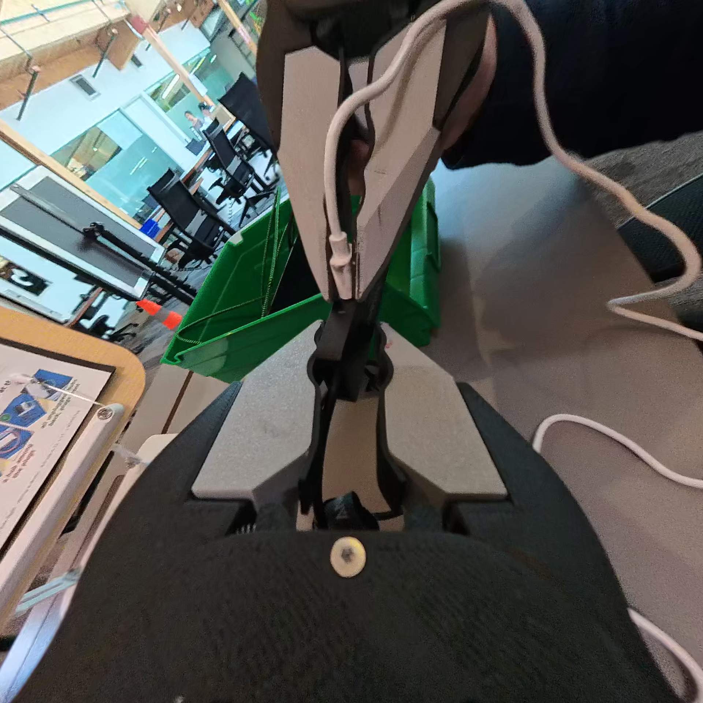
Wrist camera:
From where the picture was taken, the spot at [207, 219] is about 298.1 cm away.
Seen from the camera, the spot at [560, 8] lies at a depth of 16.9 cm.
Along the viewing axis, the spot at [244, 322] lies beyond the spot at [585, 439] by 26.6 cm.
